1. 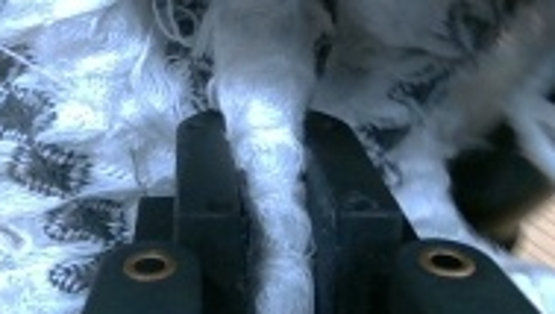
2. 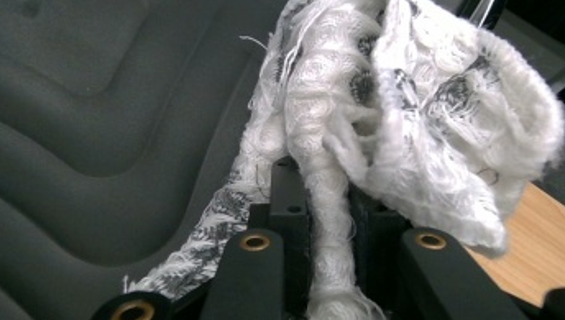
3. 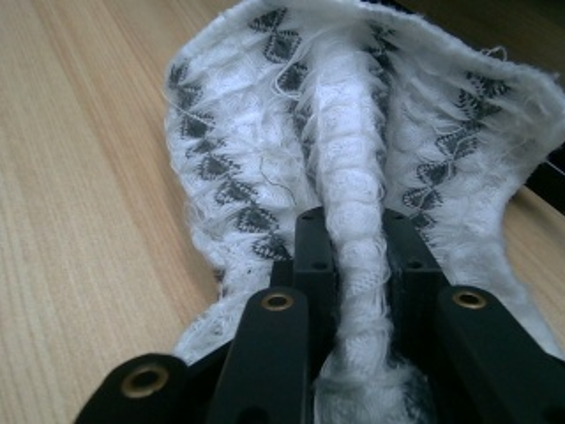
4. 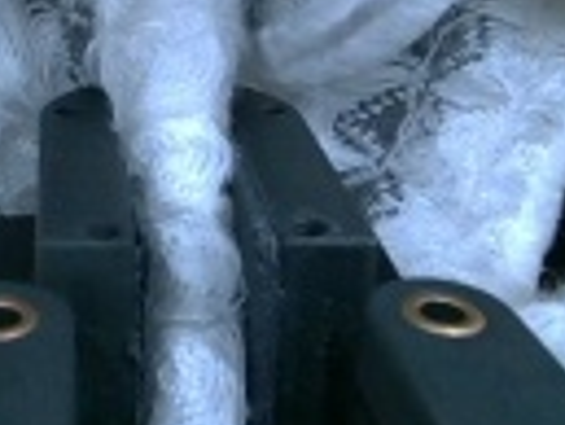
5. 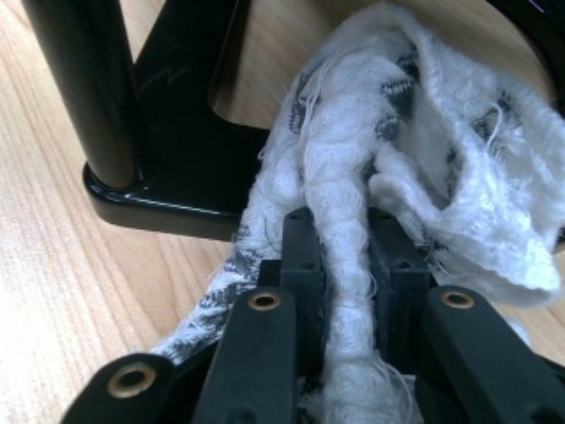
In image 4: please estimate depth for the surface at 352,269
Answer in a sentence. From where the picture was taken, the surface at 352,269 is about 7.5 centimetres away.
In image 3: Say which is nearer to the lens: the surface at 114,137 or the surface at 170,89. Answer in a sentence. In the comparison between the surface at 114,137 and the surface at 170,89, the closer to the camera is the surface at 170,89.
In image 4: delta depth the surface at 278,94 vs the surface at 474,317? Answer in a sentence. The surface at 278,94 is more remote from the camera than the surface at 474,317 by 2.5 centimetres.
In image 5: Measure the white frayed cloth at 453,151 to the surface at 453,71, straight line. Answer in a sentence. The segment joining the white frayed cloth at 453,151 and the surface at 453,71 has a length of 2.3 centimetres.
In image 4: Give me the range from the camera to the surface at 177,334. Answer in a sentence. The distance from the camera to the surface at 177,334 comes out to 8.0 centimetres.
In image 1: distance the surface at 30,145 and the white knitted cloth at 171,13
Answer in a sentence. The estimated distance from the white knitted cloth at 171,13 to the surface at 30,145 is 2.7 centimetres.
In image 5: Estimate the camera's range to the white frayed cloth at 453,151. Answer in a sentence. In camera coordinates, the white frayed cloth at 453,151 has a depth of 8.9 centimetres.
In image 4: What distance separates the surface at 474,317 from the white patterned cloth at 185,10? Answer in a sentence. The direct distance between the surface at 474,317 and the white patterned cloth at 185,10 works out to 3.7 centimetres.
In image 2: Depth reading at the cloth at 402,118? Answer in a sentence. The scene depth at the cloth at 402,118 is 8.4 centimetres.
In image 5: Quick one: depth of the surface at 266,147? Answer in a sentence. The distance from the camera to the surface at 266,147 comes out to 11.1 centimetres.
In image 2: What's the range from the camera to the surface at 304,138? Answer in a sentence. The z-distance from the camera to the surface at 304,138 is 9.4 centimetres.
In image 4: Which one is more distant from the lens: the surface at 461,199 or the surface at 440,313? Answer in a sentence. Between the surface at 461,199 and the surface at 440,313, the more distant from the lens is the surface at 461,199.
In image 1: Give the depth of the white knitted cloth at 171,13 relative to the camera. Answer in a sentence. The distance from the camera to the white knitted cloth at 171,13 is 9.0 centimetres.
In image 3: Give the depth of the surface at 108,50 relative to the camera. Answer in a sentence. The distance between the lens and the surface at 108,50 is 16.9 centimetres.
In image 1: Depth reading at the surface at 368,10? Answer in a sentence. From the lens, the surface at 368,10 is about 9.6 centimetres away.
